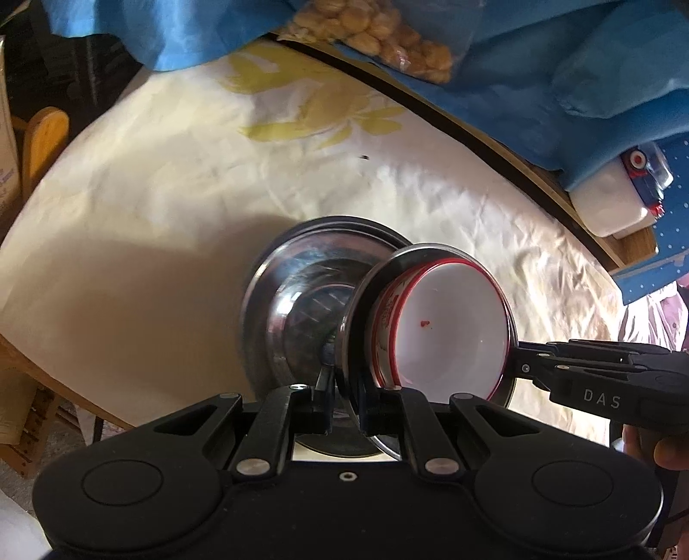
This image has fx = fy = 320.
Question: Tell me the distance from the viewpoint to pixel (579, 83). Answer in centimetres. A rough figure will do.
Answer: 23 cm, roughly.

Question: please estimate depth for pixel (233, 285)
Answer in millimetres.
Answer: Approximately 214 mm.

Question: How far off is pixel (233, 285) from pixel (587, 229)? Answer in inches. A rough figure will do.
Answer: Close to 18 in.

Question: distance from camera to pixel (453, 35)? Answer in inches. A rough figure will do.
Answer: 9 in.

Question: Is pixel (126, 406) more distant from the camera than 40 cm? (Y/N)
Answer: N

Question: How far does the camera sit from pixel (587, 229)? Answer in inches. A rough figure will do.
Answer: About 14 in.

